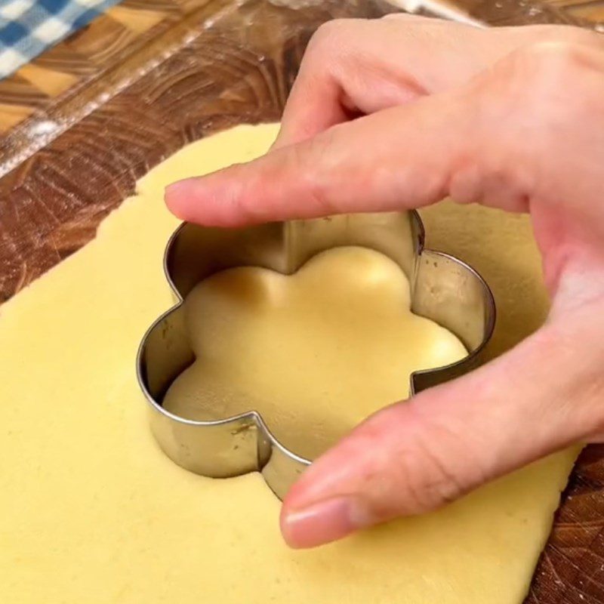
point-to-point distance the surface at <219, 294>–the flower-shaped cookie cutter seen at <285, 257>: 0.017 meters
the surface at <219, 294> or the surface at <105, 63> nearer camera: the surface at <219, 294>
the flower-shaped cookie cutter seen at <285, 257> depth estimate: 0.286 meters
